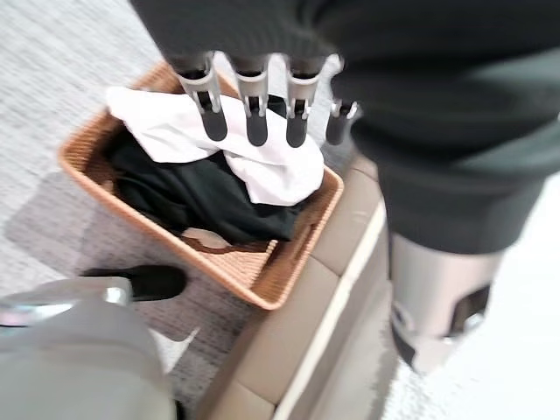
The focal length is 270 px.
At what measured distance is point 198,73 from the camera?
117 mm

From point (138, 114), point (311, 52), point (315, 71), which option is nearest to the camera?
point (311, 52)

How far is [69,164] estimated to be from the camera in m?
0.353

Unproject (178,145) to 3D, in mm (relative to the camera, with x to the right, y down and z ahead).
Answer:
(-149, -110, 378)

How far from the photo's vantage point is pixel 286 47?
0.066 meters

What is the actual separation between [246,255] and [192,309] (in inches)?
7.92

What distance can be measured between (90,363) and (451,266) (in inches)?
7.66

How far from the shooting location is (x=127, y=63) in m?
0.586

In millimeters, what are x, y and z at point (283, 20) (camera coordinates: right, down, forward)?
(0, -42, 57)

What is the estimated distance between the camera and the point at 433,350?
0.258 ft

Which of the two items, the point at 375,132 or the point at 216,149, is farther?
the point at 216,149

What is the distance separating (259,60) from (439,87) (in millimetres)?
95

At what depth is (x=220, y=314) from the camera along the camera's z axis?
0.616 metres

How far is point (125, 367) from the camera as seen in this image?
17.6 cm

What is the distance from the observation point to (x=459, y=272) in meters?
0.064

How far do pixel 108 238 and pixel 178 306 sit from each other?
0.641ft

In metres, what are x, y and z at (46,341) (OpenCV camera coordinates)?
(-0.142, 0.069, 0.162)

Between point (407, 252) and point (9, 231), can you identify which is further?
point (9, 231)

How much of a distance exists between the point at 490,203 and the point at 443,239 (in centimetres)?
1.2

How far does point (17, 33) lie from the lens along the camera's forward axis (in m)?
0.510

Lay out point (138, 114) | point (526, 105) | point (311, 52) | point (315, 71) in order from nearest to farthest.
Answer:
point (526, 105)
point (311, 52)
point (315, 71)
point (138, 114)

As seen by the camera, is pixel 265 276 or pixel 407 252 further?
pixel 265 276

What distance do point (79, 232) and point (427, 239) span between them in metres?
0.611
